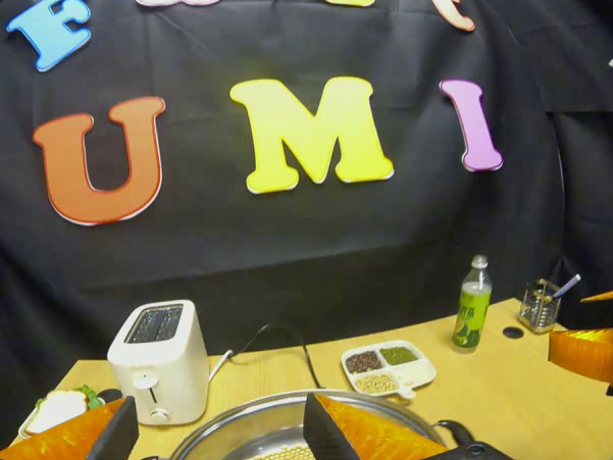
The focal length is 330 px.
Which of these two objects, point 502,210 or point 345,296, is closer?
point 345,296

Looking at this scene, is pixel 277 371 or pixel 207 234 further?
pixel 207 234

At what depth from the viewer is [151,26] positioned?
56.0 cm

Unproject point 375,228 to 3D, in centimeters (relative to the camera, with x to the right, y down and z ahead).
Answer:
(16.3, -0.5, 75.3)

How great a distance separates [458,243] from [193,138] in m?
0.717

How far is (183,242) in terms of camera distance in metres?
0.639

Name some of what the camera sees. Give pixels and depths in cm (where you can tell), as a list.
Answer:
- white toaster (159, 360): 36.3 cm
- sandwich plate (50, 410): 31.7 cm
- wooden table (524, 410)

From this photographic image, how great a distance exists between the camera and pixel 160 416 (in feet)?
1.194

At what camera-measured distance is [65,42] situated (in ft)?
1.653

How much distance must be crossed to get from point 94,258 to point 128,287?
0.105 m

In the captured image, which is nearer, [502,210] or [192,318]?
[192,318]

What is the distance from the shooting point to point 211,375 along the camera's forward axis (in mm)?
531

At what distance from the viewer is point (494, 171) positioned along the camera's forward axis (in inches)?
32.91

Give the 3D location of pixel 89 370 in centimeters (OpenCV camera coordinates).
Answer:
(-43.9, 33.2, 50.6)

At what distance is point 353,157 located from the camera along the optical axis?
721 millimetres

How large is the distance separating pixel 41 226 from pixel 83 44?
20.34 inches

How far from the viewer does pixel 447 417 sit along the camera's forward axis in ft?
1.260

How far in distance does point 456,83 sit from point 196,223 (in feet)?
2.682
